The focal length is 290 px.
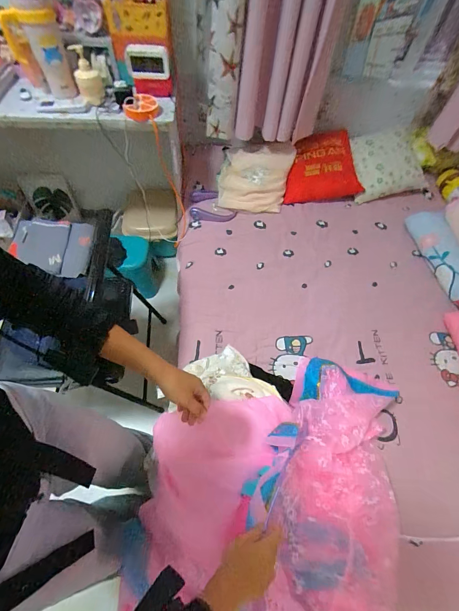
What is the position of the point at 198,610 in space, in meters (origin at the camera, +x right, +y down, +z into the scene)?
(-0.035, 0.342, 0.321)

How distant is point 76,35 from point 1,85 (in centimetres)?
32.6

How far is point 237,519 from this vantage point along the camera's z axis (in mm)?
609

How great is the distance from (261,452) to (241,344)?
1.409ft

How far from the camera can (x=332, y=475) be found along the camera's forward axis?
66.1 centimetres

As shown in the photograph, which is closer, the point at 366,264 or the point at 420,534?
the point at 420,534

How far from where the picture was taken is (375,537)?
0.640 meters

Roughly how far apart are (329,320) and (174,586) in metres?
0.920

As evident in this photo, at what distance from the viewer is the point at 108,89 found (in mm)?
1082

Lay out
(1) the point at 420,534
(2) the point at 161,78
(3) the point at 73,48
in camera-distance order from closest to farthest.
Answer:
1. (1) the point at 420,534
2. (3) the point at 73,48
3. (2) the point at 161,78

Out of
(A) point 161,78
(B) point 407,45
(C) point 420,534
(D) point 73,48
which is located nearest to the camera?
(C) point 420,534

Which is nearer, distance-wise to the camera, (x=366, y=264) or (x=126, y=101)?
(x=126, y=101)

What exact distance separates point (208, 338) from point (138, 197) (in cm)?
78.8

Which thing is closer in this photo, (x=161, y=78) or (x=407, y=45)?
(x=161, y=78)

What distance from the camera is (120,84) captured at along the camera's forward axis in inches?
42.15

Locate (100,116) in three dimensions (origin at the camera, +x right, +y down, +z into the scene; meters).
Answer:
(-0.449, -0.656, 0.996)

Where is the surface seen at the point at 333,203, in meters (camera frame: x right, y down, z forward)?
(0.498, -0.488, 1.373)

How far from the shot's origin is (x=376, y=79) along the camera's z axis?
4.167 ft

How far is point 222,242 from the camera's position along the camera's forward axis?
1260 millimetres

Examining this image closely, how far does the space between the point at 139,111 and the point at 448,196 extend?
4.585 feet

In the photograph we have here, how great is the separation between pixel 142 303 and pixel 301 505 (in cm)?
98.7

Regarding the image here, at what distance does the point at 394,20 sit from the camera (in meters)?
1.672

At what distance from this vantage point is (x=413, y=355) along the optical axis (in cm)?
102.0
